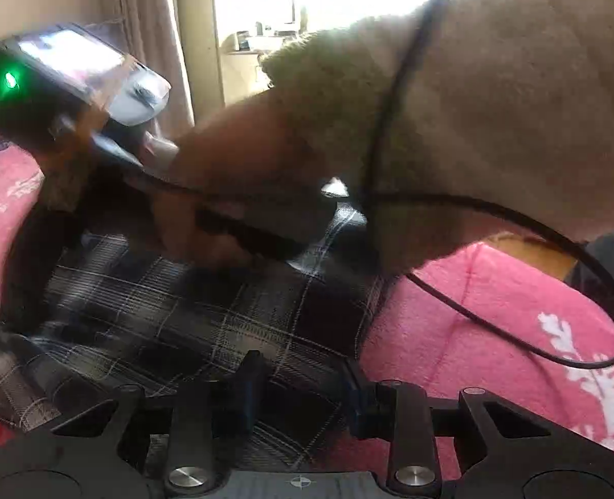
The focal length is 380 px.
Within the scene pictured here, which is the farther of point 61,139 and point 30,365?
point 30,365

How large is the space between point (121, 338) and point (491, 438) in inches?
7.22

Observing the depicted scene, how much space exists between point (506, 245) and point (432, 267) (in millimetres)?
1087

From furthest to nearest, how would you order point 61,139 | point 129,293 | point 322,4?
point 322,4, point 129,293, point 61,139

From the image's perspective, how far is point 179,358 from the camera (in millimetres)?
179

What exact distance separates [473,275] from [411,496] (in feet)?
0.758

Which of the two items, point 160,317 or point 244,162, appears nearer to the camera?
point 244,162

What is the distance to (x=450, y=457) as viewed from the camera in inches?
5.84

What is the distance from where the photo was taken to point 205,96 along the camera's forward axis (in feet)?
6.141

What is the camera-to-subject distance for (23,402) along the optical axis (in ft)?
0.473

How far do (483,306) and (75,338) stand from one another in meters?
0.254

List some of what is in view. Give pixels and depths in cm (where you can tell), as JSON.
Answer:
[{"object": "pink flowered blanket", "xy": [477, 333], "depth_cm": 21.4}, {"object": "black cable", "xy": [507, 334]}, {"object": "beige fleece sleeve", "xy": [531, 94]}, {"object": "dark plaid garment", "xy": [199, 308]}]

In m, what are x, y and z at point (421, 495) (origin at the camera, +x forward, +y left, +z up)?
(0.055, -0.021, -0.043)

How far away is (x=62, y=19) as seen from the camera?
1.279 m

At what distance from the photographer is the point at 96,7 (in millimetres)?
1391

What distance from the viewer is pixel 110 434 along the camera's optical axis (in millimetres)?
67

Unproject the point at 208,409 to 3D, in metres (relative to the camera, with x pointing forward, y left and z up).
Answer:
(0.082, 0.023, -0.037)

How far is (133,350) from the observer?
7.09 inches
